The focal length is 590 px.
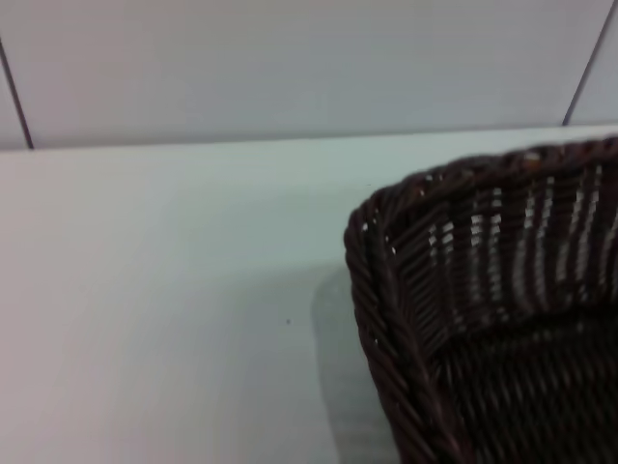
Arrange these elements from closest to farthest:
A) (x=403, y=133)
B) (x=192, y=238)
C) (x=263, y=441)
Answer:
(x=263, y=441), (x=192, y=238), (x=403, y=133)

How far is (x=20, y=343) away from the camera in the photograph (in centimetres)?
35.8

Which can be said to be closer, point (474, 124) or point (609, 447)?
point (609, 447)

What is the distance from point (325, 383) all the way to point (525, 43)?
1.113 ft

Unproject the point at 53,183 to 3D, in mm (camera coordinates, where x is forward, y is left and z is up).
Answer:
(459, 193, 40)

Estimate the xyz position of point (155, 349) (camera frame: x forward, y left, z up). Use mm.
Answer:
(360, 89, -70)

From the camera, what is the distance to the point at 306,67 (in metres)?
0.49

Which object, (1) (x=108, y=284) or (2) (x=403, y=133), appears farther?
(2) (x=403, y=133)

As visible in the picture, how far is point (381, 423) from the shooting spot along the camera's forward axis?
1.102 ft

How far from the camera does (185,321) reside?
0.38 m

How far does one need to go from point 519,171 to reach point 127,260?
0.27 m

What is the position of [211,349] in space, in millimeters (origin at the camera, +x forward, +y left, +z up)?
(362, 56, -71)

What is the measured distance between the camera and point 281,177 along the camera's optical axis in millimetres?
481

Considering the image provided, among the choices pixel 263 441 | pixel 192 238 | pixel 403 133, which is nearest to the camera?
pixel 263 441

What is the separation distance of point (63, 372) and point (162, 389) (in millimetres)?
60

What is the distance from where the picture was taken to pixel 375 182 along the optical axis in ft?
1.61

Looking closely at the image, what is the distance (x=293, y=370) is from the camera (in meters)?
0.35

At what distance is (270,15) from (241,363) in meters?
0.26

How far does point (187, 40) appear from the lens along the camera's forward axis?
456mm

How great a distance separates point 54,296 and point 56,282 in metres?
0.01

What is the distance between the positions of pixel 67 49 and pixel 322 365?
0.30 metres

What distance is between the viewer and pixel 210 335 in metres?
0.37

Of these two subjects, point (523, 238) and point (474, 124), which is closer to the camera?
point (523, 238)
